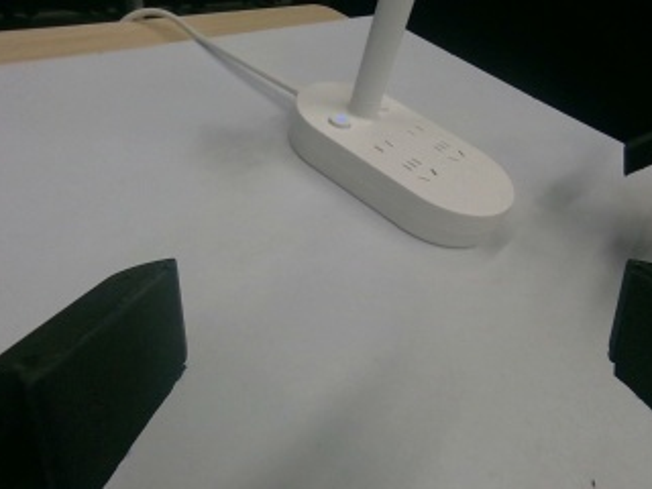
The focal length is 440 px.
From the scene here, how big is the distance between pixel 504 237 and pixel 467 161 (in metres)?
0.06

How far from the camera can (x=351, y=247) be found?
0.27 meters

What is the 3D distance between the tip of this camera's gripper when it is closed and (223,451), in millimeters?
114

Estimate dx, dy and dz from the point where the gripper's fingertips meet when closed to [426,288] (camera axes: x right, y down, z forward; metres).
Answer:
(0.043, 0.019, 0.149)

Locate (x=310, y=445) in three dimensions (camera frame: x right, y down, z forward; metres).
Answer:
(-0.006, 0.084, 0.185)

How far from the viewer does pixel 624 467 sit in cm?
20.4

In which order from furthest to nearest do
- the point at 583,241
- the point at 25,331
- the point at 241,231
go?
the point at 583,241
the point at 241,231
the point at 25,331

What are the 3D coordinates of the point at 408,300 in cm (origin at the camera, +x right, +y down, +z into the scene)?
(4.8, 3.2, 25.2)

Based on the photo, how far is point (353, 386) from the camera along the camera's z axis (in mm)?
207

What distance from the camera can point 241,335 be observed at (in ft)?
0.70

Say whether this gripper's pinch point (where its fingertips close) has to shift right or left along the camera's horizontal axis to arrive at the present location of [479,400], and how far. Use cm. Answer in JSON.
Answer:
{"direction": "right", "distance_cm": 5.9}

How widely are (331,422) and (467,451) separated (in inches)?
2.51

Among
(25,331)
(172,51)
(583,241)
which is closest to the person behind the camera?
(25,331)

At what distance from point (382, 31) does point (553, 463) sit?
0.868 ft

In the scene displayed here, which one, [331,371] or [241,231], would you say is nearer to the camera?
[331,371]

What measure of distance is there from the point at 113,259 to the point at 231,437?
110 millimetres

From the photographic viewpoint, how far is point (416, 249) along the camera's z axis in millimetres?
283

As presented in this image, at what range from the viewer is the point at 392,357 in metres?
0.22

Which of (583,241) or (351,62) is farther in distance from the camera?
(351,62)

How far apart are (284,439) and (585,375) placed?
6.80 inches

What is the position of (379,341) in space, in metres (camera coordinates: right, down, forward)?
(0.028, 0.050, 0.228)

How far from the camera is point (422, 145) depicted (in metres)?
0.32

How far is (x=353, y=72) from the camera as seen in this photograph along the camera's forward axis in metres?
0.46

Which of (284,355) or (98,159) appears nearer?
(284,355)

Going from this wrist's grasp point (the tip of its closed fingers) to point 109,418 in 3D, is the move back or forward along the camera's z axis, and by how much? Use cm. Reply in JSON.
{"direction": "back", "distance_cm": 4.5}

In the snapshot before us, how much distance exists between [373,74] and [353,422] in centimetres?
22.5

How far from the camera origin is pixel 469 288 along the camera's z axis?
26.9 centimetres
